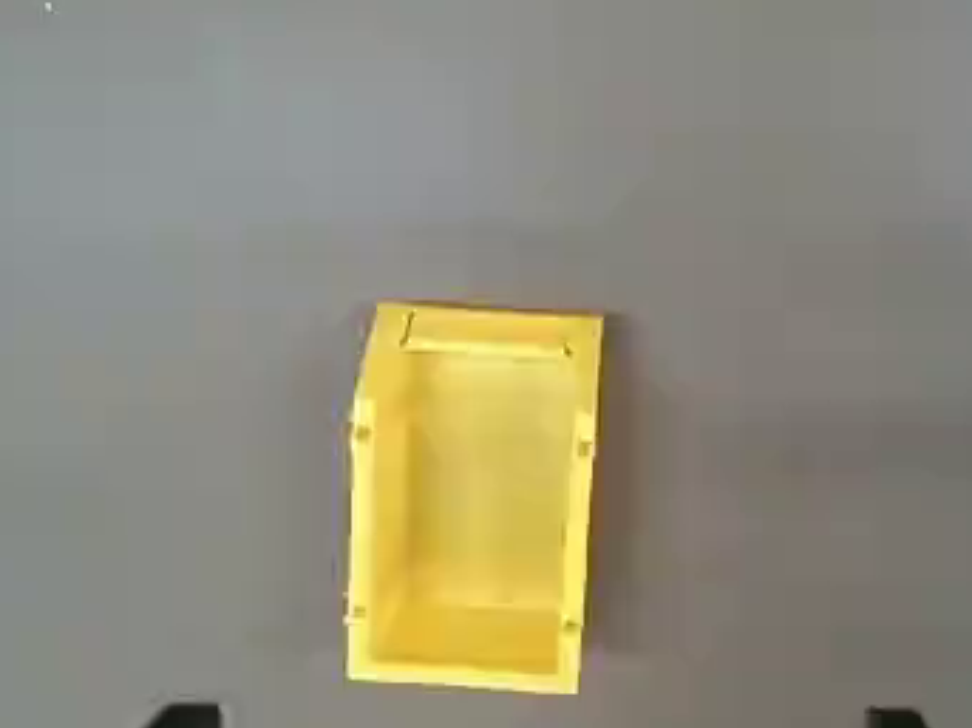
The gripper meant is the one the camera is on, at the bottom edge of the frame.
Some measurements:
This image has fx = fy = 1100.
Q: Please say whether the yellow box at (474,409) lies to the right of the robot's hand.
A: nope
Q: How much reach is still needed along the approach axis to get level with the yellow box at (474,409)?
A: 0.430m
